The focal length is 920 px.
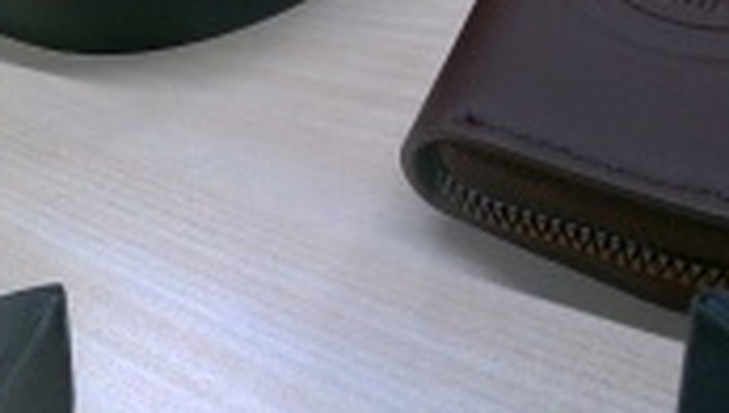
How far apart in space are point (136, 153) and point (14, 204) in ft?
0.097

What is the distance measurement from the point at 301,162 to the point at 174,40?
0.172 feet

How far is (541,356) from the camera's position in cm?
15.3

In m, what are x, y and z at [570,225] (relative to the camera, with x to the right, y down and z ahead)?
(0.032, 0.003, 0.147)

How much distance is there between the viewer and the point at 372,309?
0.165 meters

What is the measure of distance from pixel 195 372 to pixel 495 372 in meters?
0.054

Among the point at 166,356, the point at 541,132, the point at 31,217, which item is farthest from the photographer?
the point at 31,217

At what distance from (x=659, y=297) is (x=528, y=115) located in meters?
0.036

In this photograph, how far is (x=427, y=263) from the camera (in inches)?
6.63

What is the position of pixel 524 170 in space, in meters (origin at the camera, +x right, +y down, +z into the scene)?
(0.025, -0.005, 0.146)

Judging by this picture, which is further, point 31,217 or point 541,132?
point 31,217

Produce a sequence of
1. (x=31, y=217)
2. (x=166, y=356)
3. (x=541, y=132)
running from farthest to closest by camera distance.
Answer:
(x=31, y=217), (x=166, y=356), (x=541, y=132)

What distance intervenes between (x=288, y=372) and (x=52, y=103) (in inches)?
3.93

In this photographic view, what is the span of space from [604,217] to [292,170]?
70 mm

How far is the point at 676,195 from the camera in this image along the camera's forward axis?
5.31 inches

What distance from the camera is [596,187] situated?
14.0cm

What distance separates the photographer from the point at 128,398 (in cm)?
16.3

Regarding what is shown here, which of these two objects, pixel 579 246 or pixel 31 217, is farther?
pixel 31 217

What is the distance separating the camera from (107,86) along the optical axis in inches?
8.54

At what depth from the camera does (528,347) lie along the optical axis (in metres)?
0.154

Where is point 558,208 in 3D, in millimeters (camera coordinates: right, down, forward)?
(30, 1, 147)

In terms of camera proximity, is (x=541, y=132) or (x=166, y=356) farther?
(x=166, y=356)

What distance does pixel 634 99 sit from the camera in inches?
5.75
